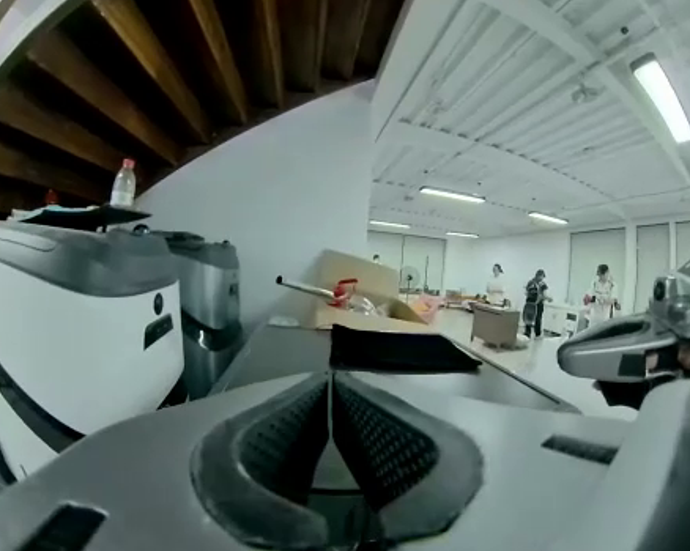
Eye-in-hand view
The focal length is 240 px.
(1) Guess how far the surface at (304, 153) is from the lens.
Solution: Somewhere near 148.5 cm.
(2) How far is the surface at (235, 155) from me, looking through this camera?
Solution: Close to 137.1 cm.
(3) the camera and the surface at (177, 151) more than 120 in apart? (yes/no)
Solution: no
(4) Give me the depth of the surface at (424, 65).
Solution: That's 117.1 cm.
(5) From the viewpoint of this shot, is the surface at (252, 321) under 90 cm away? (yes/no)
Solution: no
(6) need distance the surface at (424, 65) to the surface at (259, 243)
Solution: Around 162.1 cm, point to point.
